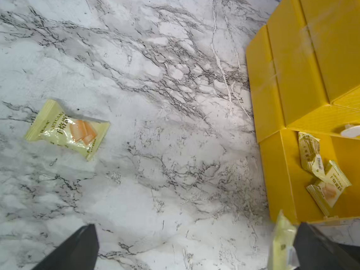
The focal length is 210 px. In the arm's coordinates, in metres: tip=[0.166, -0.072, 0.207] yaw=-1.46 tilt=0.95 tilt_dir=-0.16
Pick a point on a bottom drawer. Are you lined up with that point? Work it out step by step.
Bottom drawer: at (277, 172)
Going straight down, the gripper lands at: (138, 225)
Error right in the picture: about 0.193 m
Error up in the picture: about 0.067 m
Picture right, in the arm's axes = (cos(yaw), sin(yaw)) = (cos(-1.46), sin(-1.46)) = (0.111, -0.994)
Picture up, in the arm's axes = (-sin(yaw), cos(yaw)) = (0.994, 0.111)
Move = error right * picture right + error up * picture up = 0.193 * (0.111, -0.994) + 0.067 * (0.994, 0.111) = (0.088, -0.184) m
New position = tip + move = (0.166, -0.072) + (0.088, -0.184) = (0.254, -0.256) m
Length of the move = sqrt(0.088^2 + (-0.184)^2) = 0.204 m
Lined up (within 0.02 m)? 0.204 >= 0.02, so no
